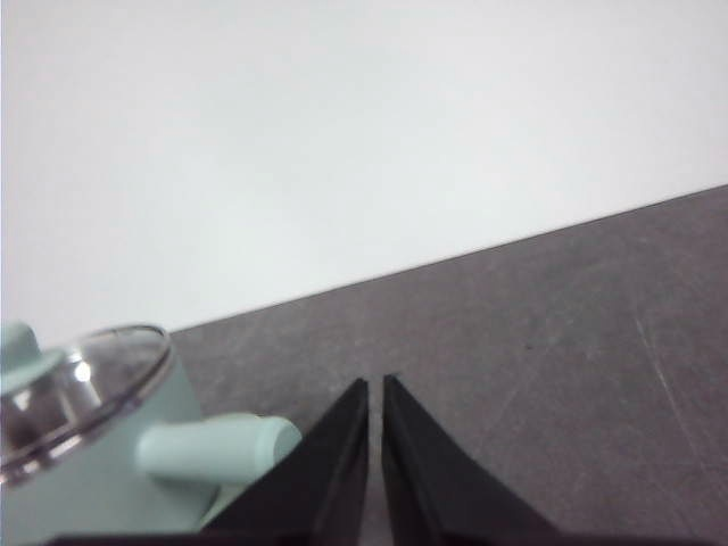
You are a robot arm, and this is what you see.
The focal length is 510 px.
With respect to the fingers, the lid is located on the left.
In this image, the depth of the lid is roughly 30.1 cm.
